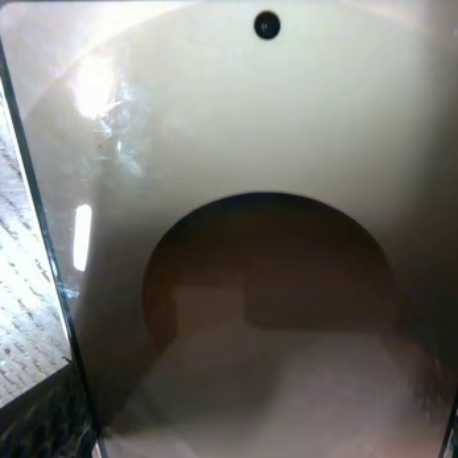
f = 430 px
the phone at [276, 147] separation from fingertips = 0.05 m
